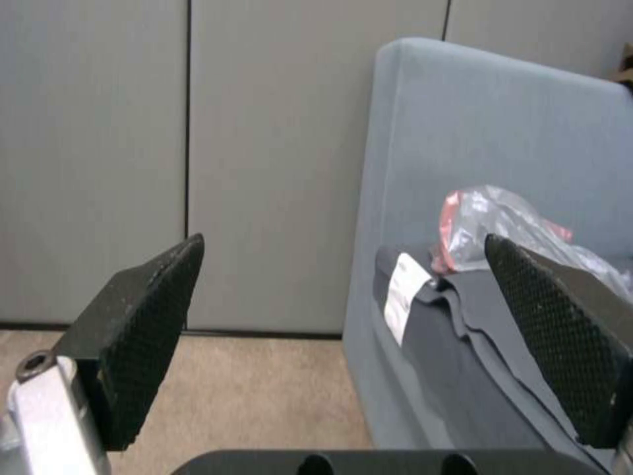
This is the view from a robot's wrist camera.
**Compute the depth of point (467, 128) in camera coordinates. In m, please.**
I'd say 0.636m.

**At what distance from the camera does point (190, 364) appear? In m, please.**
0.691m, roughly.

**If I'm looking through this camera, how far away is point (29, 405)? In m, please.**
Its depth is about 0.061m.

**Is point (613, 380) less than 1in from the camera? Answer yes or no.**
No.

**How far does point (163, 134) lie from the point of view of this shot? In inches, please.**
Roughly 27.1in.

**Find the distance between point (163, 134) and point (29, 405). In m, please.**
I'd say 0.712m.

